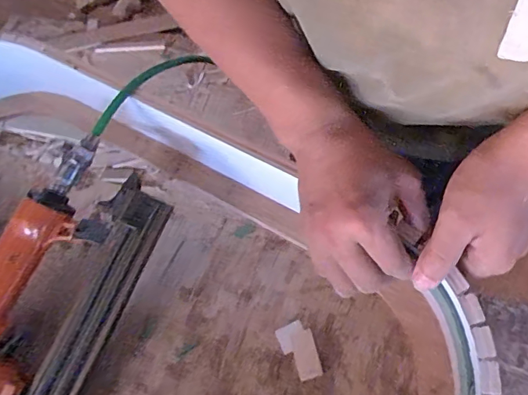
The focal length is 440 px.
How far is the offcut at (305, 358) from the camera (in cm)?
40.1
